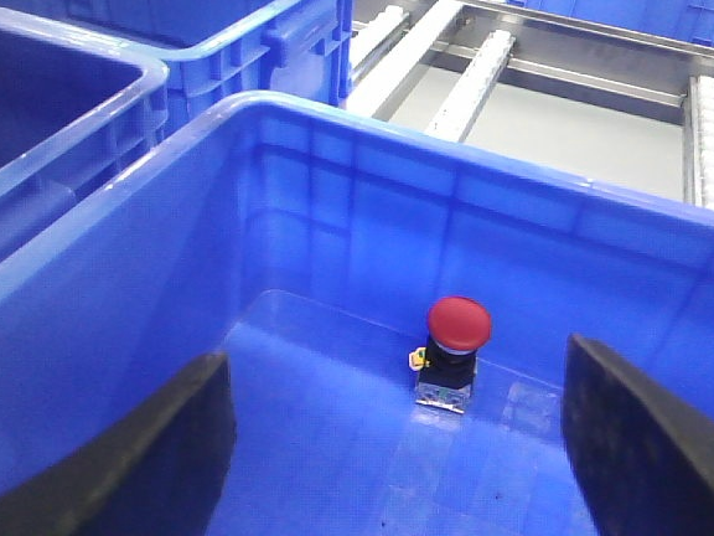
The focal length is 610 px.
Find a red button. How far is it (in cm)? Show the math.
Location: (459, 321)
Edge pixels: (428, 323), (490, 323)
Size in pixels = 490 - 428 = 62 px
Real size ~ 3.6 cm
Depth = focal length * real size / size in pixels = 610 * 3.6 / 62 = 35.4 cm
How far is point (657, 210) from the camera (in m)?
0.31
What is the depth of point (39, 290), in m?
0.24
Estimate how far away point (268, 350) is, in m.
0.41
